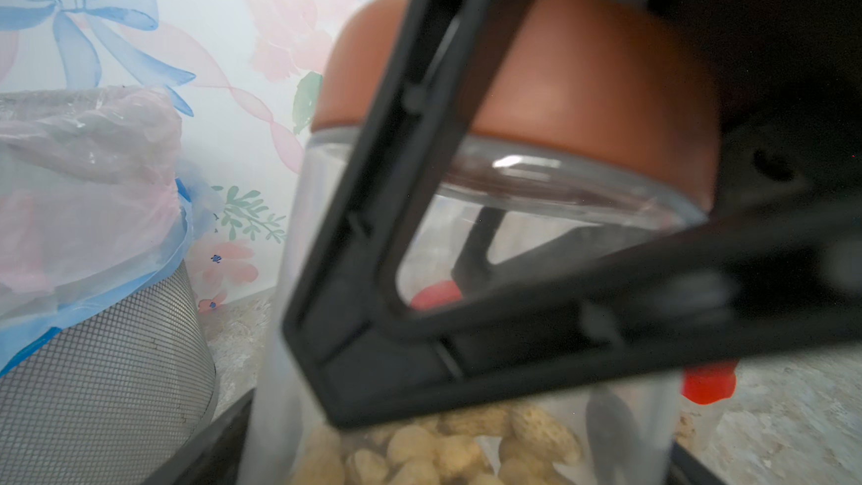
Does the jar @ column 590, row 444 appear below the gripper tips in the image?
yes
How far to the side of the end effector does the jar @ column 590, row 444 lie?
right 2.9 cm
